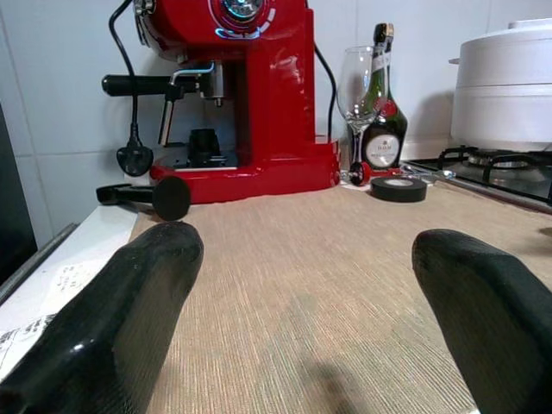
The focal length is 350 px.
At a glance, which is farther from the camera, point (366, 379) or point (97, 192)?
point (97, 192)

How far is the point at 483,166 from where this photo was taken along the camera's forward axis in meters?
0.57

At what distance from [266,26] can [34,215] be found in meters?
0.49

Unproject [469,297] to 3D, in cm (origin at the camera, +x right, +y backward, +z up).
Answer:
(4.1, -7.6, -1.9)

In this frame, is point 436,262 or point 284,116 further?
point 284,116

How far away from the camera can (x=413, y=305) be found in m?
0.21

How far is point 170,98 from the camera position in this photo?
42.8cm

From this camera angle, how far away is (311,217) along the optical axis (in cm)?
37.6

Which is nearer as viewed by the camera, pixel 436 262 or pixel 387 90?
pixel 436 262

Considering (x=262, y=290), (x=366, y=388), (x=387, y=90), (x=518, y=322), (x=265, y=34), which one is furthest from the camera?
(x=387, y=90)

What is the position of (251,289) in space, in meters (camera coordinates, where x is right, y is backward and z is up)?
(-0.018, -0.234, -0.053)

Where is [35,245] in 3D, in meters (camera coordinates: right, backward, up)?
(-0.380, -0.546, -0.055)

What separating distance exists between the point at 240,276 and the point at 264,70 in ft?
0.93

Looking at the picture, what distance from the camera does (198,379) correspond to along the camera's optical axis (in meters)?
0.16

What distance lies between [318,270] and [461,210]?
8.96 inches

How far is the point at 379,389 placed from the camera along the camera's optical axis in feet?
0.50

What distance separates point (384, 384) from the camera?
0.510 feet

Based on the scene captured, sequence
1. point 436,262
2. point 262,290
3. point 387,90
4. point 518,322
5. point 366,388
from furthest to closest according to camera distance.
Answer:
1. point 387,90
2. point 262,290
3. point 366,388
4. point 436,262
5. point 518,322

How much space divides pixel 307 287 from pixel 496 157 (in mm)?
429

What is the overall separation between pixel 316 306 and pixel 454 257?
141 mm

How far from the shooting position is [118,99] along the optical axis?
1.880 feet

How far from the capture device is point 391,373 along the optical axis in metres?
0.16

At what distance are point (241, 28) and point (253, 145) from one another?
0.14 m
